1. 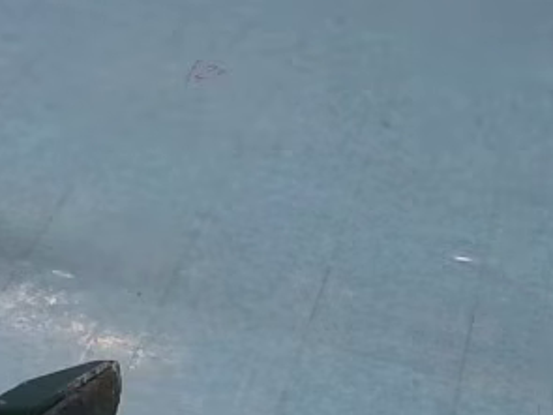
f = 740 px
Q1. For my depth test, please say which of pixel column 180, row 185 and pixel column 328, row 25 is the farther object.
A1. Pixel column 328, row 25.

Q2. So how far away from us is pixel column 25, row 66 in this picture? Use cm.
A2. ~24.6 centimeters.

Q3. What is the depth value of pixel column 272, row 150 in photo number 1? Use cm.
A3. ~21.9 centimeters.

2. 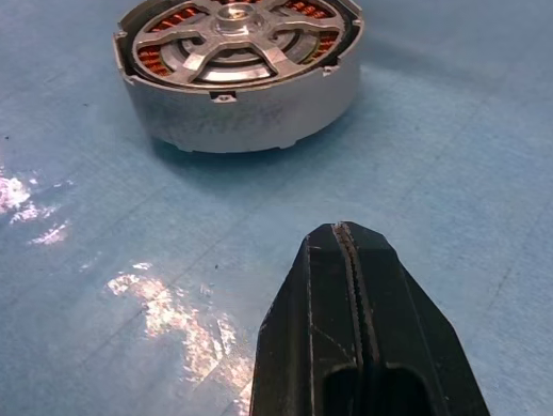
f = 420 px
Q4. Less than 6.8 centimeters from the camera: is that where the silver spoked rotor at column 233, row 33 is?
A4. No.

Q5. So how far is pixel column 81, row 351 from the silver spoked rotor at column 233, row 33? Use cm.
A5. ~11.8 centimeters.

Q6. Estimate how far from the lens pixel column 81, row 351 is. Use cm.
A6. ~12.0 centimeters.

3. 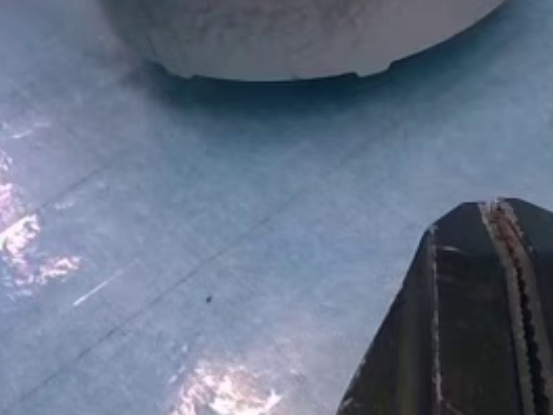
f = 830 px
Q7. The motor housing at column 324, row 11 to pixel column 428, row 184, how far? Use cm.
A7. ~3.4 centimeters.

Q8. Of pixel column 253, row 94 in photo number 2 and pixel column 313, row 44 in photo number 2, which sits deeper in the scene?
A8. Pixel column 313, row 44 in photo number 2.

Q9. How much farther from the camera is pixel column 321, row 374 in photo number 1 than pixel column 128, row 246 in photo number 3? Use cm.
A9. 2.3 centimeters.

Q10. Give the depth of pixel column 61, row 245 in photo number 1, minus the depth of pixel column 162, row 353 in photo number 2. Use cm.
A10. 8.0 centimeters.

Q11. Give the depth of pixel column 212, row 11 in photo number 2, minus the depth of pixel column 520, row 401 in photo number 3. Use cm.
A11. 10.5 centimeters.

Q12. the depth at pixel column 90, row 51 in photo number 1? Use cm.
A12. ~25.1 centimeters.

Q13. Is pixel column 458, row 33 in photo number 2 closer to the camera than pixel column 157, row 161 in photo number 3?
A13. No.

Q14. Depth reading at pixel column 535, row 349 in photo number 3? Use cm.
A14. ~6.8 centimeters.

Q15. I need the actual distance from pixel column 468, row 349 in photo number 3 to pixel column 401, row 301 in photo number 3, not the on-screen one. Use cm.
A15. ~1.3 centimeters.

